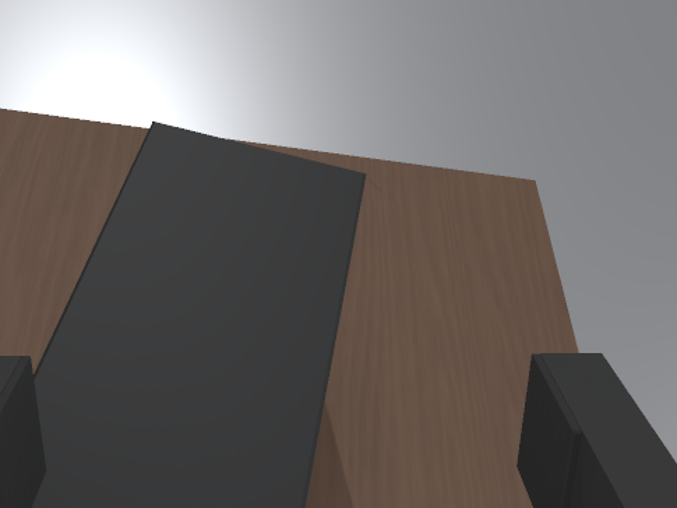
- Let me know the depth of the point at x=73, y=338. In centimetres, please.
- 15.8 centimetres
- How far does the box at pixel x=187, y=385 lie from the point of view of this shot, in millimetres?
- 156 millimetres
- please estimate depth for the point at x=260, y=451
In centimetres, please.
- 15.0 centimetres
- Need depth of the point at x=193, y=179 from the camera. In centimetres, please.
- 19.2 centimetres
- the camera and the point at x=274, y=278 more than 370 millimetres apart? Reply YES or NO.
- NO
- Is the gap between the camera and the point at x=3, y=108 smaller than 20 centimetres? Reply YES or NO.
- NO
